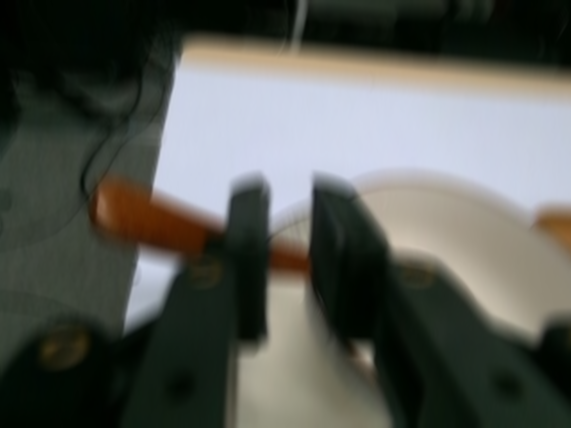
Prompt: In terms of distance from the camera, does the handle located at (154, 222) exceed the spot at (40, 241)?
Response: no

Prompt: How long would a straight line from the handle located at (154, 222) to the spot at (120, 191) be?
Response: 0.4 in

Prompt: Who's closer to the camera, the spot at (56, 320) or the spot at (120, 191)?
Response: the spot at (120, 191)

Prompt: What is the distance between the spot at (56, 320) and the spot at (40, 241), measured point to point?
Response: 9.5 in

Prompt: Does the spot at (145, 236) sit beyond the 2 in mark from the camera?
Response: yes

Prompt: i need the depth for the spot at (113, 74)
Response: 57.7 in

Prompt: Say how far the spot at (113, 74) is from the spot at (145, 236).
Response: 63.4 in

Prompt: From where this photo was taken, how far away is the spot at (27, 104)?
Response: 51.4 in

